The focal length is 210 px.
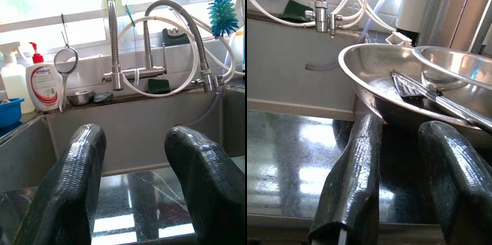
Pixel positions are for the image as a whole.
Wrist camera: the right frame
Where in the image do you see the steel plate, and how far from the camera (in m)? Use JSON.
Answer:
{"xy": [375, 72], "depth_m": 0.225}

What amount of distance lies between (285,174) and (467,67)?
0.689 ft

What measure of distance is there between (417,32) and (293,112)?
1.233 feet

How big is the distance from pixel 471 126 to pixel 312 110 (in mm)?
511

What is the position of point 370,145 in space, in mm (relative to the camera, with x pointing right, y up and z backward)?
(0, -8, -73)

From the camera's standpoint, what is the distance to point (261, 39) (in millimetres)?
492

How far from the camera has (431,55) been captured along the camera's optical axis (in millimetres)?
224

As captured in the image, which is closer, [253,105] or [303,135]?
[303,135]

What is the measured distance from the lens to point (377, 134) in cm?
8.5

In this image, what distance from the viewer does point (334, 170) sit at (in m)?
0.066

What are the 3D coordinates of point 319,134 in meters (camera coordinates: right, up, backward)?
(-0.035, -0.008, -0.146)

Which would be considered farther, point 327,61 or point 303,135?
point 327,61

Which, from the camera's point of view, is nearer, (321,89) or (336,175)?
(336,175)

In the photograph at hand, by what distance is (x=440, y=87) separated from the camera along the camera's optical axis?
16.8 centimetres

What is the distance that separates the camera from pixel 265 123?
147 millimetres

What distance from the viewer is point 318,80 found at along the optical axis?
54.8cm

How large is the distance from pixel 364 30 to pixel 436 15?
200mm

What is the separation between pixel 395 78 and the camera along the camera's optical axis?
0.222m
